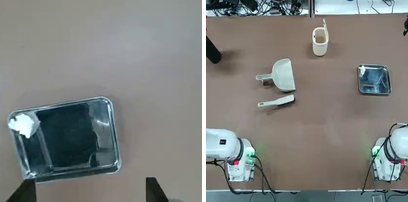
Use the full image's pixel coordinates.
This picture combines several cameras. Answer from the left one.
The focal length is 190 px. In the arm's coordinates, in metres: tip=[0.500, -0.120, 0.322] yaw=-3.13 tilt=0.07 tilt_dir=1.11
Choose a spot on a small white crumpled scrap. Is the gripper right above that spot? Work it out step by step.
Small white crumpled scrap: pixel (23, 124)
Going straight down, the gripper lands at: (103, 112)
Error right in the picture ≈ -0.204 m
Error up in the picture ≈ -0.033 m
Picture right, in the arm's axes = (cos(yaw), sin(yaw)) = (cos(-3.13), sin(-3.13)) = (-1.000, -0.012)
Picture up, in the arm's axes = (-sin(yaw), cos(yaw)) = (0.012, -1.000)
Move = error right × picture right + error up × picture up = -0.204 × (-1.000, -0.012) + (-0.033) × (0.012, -1.000) = (0.204, 0.035) m
Goal = tip + move = (0.500, -0.120) + (0.204, 0.035) = (0.704, -0.085) m
Distance to move = √(0.204² + 0.035²) = 0.207 m
Lined up (within 0.02 m)? 0.207 ≥ 0.02, so no
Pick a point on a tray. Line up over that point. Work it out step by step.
Tray: pixel (65, 139)
Going straight down, the gripper lands at: (103, 112)
Error right in the picture ≈ -0.099 m
Error up in the picture ≈ -0.071 m
Picture right, in the arm's axes = (cos(yaw), sin(yaw)) = (cos(-3.13), sin(-3.13)) = (-1.000, -0.012)
Picture up, in the arm's axes = (-sin(yaw), cos(yaw)) = (0.012, -1.000)
Move = error right × picture right + error up × picture up = -0.099 × (-1.000, -0.012) + (-0.071) × (0.012, -1.000) = (0.098, 0.072) m
Goal = tip + move = (0.500, -0.120) + (0.098, 0.072) = (0.598, -0.048) m
Distance to move = √(0.098² + 0.072²) = 0.122 m
Lined up before the move (within 0.02 m)? 0.122 ≥ 0.02, so no
